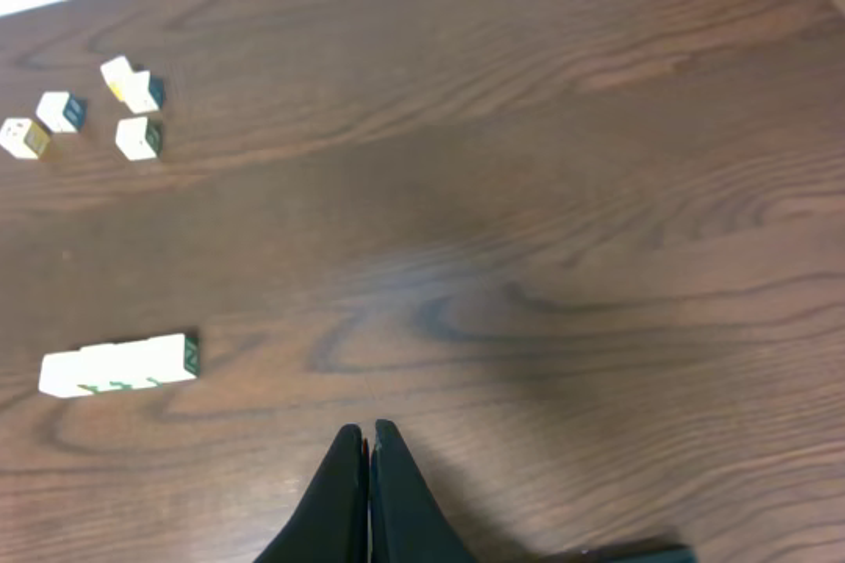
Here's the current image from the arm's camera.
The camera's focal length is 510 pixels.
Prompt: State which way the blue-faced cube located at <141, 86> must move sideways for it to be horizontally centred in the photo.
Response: right

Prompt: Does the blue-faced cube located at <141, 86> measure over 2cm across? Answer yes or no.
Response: yes

